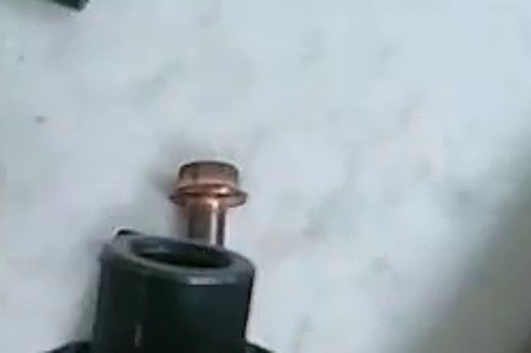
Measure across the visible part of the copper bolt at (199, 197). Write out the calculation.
True size ≈ 1.5 cm
Edges: (175, 189), (232, 208)
Size in pixels = √((232 - 175)² + (208 - 189)²) = 60 px
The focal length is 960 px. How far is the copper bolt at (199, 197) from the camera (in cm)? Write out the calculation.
Depth = focal length · true size / size in pixels = 960 · 1.5 / 60 = 24.0 cm
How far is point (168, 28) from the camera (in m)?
0.266
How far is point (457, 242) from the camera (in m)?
0.263
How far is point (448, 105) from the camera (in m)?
0.271
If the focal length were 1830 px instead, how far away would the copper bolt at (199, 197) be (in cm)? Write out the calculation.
Depth = focal length · true size / size in pixels = 1830 · 1.5 / 60 = 45.8 cm
